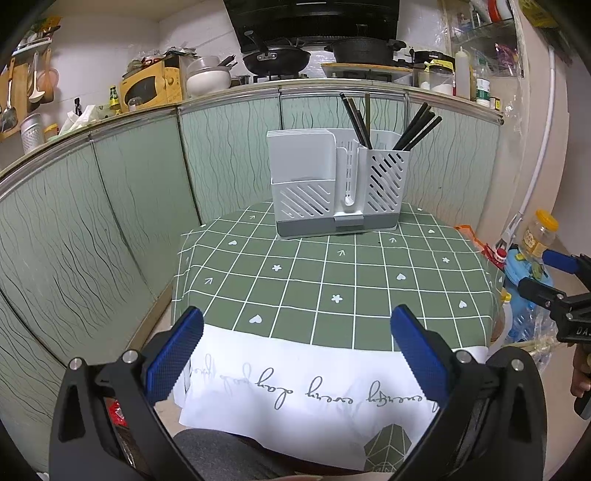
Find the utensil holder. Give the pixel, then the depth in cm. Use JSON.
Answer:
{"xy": [334, 188], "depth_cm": 36.3}

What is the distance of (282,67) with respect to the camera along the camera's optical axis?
79.3 cm

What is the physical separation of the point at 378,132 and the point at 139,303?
0.90m

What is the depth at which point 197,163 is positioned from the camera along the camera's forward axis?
882mm

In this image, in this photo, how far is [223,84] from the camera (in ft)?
2.32

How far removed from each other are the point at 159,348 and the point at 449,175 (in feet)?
3.17

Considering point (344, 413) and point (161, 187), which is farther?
point (161, 187)

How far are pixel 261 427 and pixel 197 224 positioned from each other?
103.7 centimetres

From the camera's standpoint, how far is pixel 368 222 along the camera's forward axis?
1.344 ft

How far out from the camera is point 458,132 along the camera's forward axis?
60.3 centimetres

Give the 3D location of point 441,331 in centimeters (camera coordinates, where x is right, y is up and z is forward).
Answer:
(18.8, -11.0, 23.5)

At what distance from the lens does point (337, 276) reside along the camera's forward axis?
331 mm

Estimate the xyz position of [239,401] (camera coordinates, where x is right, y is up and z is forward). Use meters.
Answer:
(-0.058, -0.160, 0.189)

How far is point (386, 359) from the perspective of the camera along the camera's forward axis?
21.9 cm

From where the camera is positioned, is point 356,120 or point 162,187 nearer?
point 356,120

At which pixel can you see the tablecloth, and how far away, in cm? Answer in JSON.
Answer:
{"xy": [332, 281], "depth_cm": 32.4}

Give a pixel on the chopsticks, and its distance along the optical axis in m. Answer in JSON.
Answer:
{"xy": [415, 131], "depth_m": 0.300}

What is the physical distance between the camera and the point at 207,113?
2.442 feet

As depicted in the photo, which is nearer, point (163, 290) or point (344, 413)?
point (344, 413)

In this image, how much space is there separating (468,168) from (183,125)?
1187mm

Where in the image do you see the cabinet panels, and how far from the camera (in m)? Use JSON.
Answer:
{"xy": [110, 207], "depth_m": 0.524}
